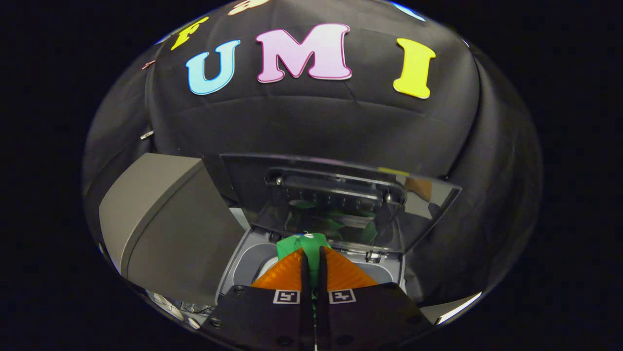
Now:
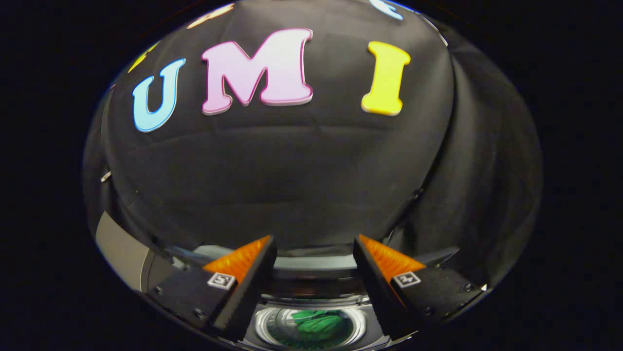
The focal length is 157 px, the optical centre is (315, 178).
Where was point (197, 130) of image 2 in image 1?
[251, 95]
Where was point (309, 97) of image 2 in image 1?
[349, 76]
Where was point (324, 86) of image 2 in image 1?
[361, 69]
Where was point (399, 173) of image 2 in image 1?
[425, 153]
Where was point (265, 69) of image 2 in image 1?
[312, 52]
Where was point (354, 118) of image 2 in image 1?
[387, 97]
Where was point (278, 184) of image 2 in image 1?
[317, 148]
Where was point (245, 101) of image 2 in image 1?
[295, 75]
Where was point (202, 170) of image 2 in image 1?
[250, 131]
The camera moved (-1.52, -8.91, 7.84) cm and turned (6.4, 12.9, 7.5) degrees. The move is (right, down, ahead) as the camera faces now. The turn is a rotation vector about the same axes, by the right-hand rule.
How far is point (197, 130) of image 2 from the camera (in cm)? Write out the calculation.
Match in image 1: (251, 95)
Lens distortion: too large to triangulate
Depth ~ 42.1 cm
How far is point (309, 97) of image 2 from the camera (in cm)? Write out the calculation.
Match in image 1: (349, 76)
Lens distortion: too large to triangulate
Depth ~ 41.7 cm
